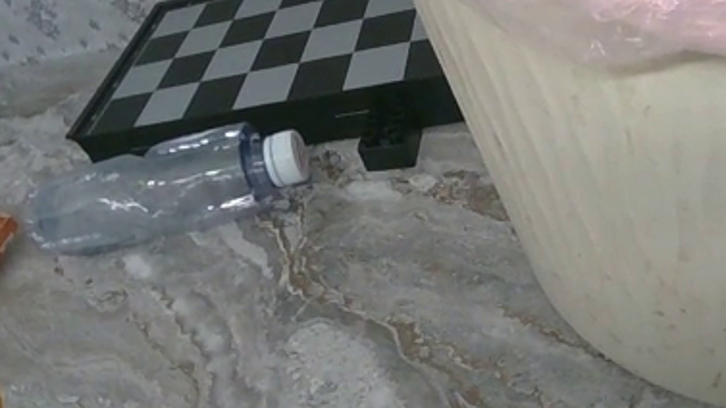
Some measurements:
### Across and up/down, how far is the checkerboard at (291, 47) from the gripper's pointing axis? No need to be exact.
0.05 m to the left and 0.12 m down

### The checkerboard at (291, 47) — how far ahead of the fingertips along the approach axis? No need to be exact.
about 0.43 m

